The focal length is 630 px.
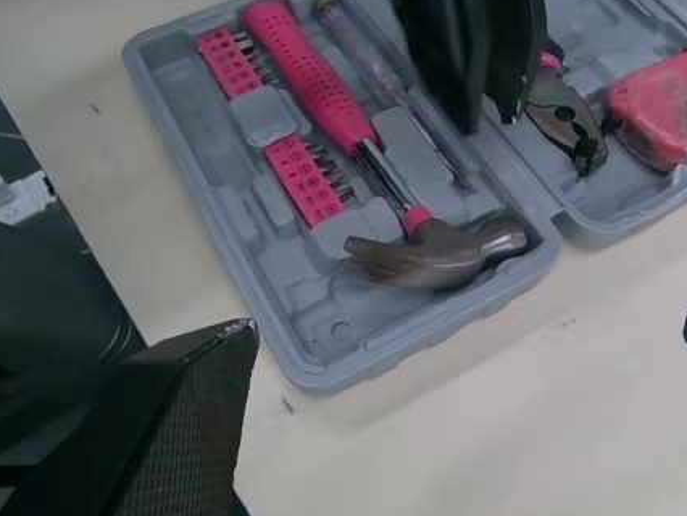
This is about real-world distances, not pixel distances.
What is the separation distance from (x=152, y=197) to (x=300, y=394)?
0.12 metres

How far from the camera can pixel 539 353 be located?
0.24 m

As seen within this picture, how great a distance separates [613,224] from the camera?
0.25 metres

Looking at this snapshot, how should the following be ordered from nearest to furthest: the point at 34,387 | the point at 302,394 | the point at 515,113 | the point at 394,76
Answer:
the point at 515,113, the point at 302,394, the point at 394,76, the point at 34,387

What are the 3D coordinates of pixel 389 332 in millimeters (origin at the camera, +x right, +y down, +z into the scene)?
(17, 28, 235)

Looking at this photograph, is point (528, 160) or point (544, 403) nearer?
point (544, 403)

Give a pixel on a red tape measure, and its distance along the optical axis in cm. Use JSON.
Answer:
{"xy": [681, 99], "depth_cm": 27.6}

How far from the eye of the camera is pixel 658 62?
29.1cm

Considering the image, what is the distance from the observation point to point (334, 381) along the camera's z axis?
0.750 ft

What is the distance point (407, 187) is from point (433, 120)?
40 mm

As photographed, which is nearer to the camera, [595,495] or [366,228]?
[595,495]

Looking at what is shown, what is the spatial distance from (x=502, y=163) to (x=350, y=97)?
7.8cm

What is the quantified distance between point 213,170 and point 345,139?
6.1cm

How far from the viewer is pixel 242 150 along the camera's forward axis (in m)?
0.29

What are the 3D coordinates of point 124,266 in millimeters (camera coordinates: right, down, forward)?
(-92, 4, 279)

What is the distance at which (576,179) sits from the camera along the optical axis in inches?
10.62

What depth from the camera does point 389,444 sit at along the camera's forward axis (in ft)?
0.75

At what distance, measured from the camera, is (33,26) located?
1.208 feet

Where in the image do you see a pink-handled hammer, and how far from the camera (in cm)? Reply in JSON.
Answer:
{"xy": [326, 92], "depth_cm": 29.8}
